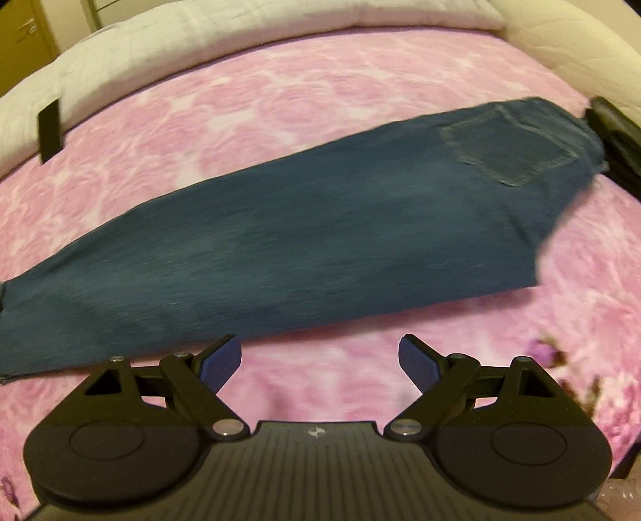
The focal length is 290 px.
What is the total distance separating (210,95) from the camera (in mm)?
415

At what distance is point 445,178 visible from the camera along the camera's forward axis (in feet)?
0.87

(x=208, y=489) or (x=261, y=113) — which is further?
(x=261, y=113)

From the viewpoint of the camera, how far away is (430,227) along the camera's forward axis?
238 mm

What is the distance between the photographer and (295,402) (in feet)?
0.63

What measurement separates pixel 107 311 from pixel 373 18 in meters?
0.80

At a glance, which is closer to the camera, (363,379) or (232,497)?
(232,497)

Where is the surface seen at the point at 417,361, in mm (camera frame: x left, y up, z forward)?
(-40, -34, 106)

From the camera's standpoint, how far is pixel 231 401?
0.639 feet

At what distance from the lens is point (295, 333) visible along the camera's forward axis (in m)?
0.22

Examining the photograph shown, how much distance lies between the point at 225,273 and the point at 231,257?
16mm

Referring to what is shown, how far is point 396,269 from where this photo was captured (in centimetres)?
22.0

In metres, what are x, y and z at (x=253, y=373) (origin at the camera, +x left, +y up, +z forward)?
(0.042, -0.073, 0.205)

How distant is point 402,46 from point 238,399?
68.8 centimetres

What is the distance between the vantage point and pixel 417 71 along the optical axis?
42.6 cm

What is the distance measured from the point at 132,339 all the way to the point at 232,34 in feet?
2.02

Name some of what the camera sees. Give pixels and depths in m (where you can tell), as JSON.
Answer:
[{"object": "small black strip", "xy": [50, 132]}, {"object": "pink rose-pattern blanket", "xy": [280, 100], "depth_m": 0.388}]
